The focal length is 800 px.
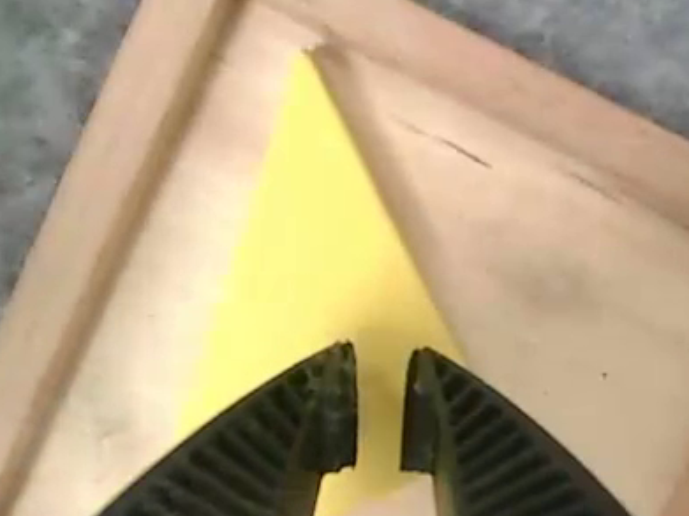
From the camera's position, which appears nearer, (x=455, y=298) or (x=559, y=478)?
(x=559, y=478)

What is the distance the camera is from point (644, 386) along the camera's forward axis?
13.2 cm

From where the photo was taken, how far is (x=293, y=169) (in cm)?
13.0

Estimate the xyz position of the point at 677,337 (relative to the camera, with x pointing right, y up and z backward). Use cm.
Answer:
(5.5, -1.3, -13.0)

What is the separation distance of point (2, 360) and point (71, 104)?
0.04 metres

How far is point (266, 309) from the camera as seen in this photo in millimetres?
135

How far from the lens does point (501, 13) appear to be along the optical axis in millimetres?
128

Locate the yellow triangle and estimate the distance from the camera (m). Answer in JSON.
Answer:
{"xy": [314, 249], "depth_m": 0.132}

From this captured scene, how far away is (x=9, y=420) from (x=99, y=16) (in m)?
0.07

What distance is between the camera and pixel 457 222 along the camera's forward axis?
13.1 cm

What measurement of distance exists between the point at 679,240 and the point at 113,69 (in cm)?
9.3

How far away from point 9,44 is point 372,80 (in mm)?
61

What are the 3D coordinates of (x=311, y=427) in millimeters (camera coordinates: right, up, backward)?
(-4, -22, -107)

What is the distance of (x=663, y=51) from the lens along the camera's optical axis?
0.414 ft

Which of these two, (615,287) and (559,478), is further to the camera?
(615,287)

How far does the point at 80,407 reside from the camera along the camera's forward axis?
0.14 meters

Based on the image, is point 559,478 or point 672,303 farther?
point 672,303

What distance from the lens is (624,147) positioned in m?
0.12
